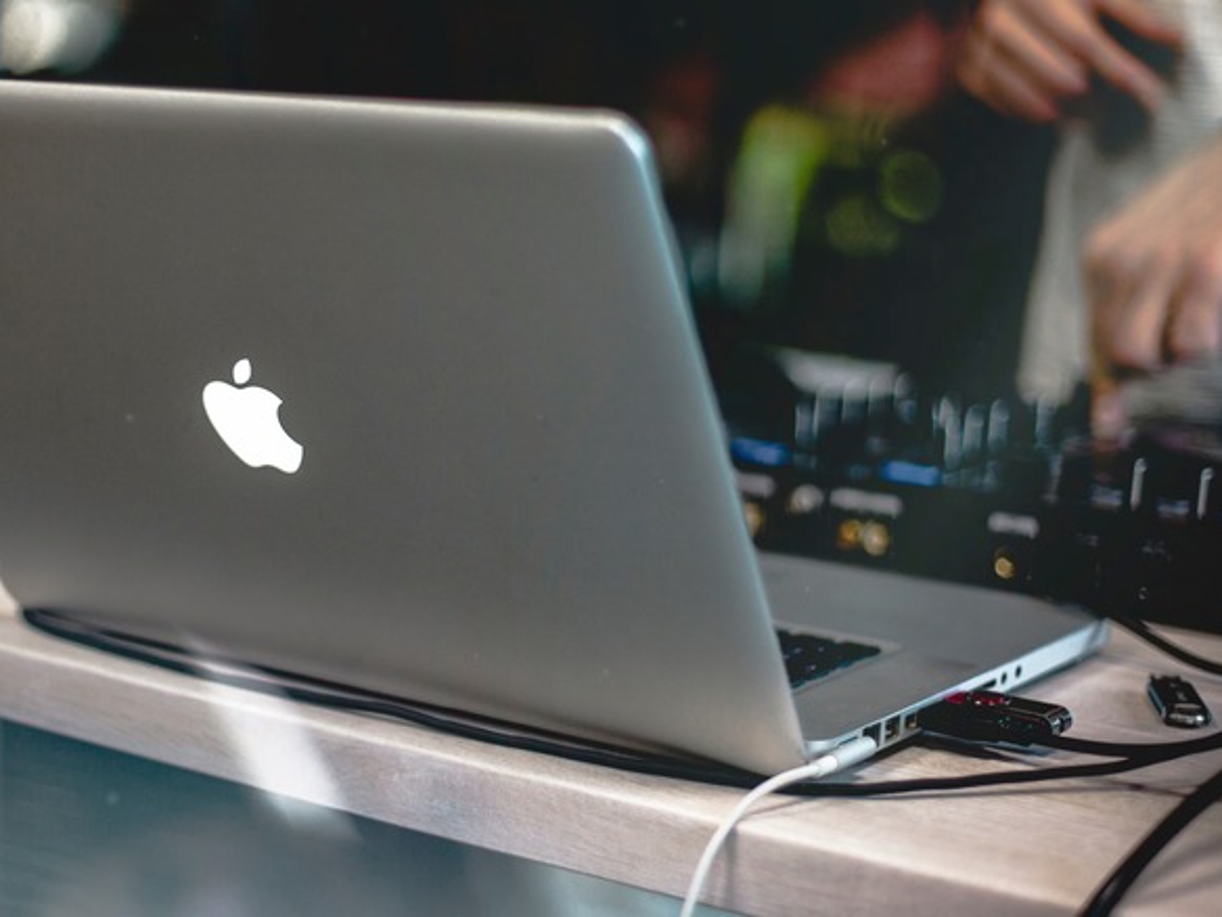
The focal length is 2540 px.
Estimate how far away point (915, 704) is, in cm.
83.9
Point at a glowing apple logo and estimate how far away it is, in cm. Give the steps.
Position in the image: (250, 421)
Edge pixels: (218, 382), (291, 474)
Size in pixels = √((291 - 218)² + (474 - 382)²) = 117 px
Real size ≈ 3.8 cm
Depth = focal length × real size / size in pixels = 2540 × 3.8 / 117 = 82.5 cm
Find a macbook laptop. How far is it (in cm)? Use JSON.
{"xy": [360, 407], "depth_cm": 78.7}
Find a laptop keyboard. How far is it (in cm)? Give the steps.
Position in the image: (819, 656)
Edge pixels: (783, 656), (877, 654)
Size in pixels = √((877 - 783)² + (656 - 654)²) = 94 px
Real size ≈ 3.3 cm
Depth = focal length × real size / size in pixels = 2540 × 3.3 / 94 = 89.2 cm
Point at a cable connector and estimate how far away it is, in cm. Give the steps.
Position in the image: (994, 719)
Edge pixels: (919, 714), (1070, 721)
Size in pixels = √((1070 - 919)² + (721 - 714)²) = 151 px
Real size ≈ 4.9 cm
Depth = focal length × real size / size in pixels = 2540 × 4.9 / 151 = 82.4 cm
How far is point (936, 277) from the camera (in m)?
1.087
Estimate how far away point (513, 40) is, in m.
1.210
